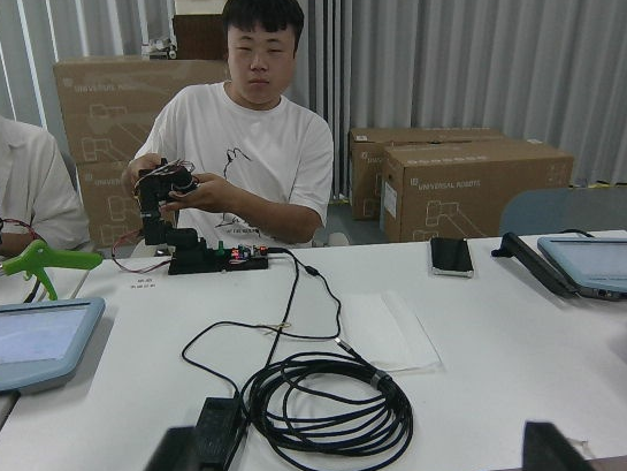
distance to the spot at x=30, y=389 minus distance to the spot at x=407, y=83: -8.3 feet
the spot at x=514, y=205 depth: 9.1 feet
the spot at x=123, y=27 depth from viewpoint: 9.5 feet
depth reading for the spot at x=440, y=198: 8.8 feet
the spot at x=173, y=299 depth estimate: 3.2 feet
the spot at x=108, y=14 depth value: 9.4 feet
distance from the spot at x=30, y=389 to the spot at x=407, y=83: 9.6 feet
